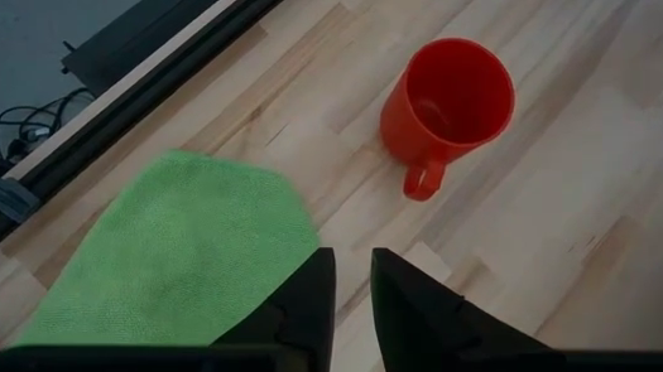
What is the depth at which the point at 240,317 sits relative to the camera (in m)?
0.32

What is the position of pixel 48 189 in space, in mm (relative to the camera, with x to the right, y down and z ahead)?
(-229, 3, 323)

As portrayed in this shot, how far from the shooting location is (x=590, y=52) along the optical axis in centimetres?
44.3

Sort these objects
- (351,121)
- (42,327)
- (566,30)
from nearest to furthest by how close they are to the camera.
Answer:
(42,327) → (351,121) → (566,30)

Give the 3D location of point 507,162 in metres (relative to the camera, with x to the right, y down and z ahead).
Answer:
(0.169, -0.023, 0.399)

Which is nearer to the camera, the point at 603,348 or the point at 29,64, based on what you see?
the point at 603,348

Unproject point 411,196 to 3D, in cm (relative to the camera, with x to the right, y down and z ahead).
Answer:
(6.2, 0.8, 32.4)

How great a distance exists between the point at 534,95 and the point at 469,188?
4.98 inches

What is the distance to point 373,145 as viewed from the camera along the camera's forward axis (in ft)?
1.25

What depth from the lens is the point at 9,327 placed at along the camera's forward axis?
0.31 metres

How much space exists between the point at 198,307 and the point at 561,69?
42.2cm

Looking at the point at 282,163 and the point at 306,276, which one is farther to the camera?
the point at 282,163

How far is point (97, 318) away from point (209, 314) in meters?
0.08

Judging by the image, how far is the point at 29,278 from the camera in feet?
1.03

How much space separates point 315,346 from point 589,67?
0.49 metres

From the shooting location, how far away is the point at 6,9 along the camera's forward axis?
4.073 ft

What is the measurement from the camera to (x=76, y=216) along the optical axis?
331 millimetres

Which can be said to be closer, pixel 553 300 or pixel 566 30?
pixel 553 300

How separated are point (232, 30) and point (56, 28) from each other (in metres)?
1.21

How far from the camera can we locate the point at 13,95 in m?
1.19

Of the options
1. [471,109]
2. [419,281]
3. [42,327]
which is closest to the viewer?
[419,281]

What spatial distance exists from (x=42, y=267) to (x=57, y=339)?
66 mm

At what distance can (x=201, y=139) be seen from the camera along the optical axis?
1.182 feet
